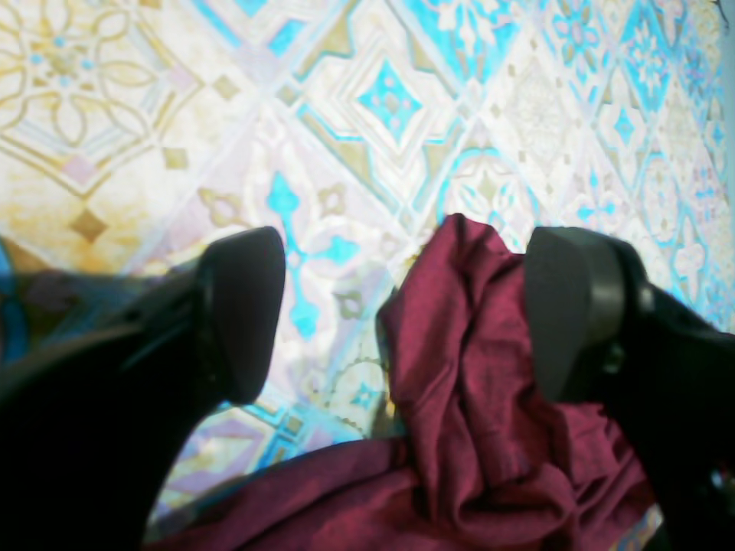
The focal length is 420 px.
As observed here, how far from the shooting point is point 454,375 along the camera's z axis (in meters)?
0.208

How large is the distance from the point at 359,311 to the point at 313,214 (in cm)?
4.6

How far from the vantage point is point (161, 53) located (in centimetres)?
14.9

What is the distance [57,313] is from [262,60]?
0.368ft

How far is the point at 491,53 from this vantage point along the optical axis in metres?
0.240

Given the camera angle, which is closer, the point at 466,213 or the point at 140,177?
the point at 140,177

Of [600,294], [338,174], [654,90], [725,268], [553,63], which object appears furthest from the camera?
[725,268]

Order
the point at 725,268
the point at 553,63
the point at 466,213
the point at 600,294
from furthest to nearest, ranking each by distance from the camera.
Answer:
1. the point at 725,268
2. the point at 553,63
3. the point at 466,213
4. the point at 600,294

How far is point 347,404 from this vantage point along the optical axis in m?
0.181

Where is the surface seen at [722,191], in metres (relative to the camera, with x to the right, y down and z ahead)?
(0.437, -0.104, 0.461)

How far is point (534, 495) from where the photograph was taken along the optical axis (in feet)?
0.647

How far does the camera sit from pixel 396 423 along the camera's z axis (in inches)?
7.65

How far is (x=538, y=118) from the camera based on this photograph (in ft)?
0.864

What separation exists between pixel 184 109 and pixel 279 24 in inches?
2.16

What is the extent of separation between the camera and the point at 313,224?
0.577ft

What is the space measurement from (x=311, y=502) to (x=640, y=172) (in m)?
0.363

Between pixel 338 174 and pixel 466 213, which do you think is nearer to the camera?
pixel 338 174

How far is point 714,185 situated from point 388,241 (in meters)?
0.485

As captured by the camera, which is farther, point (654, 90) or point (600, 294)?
point (654, 90)

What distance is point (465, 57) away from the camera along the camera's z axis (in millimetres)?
229

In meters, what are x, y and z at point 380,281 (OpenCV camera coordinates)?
(0.007, 0.003, 0.192)

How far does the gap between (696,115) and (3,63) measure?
563mm

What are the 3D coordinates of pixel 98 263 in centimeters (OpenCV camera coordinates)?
(-8.2, -0.4, 13.8)
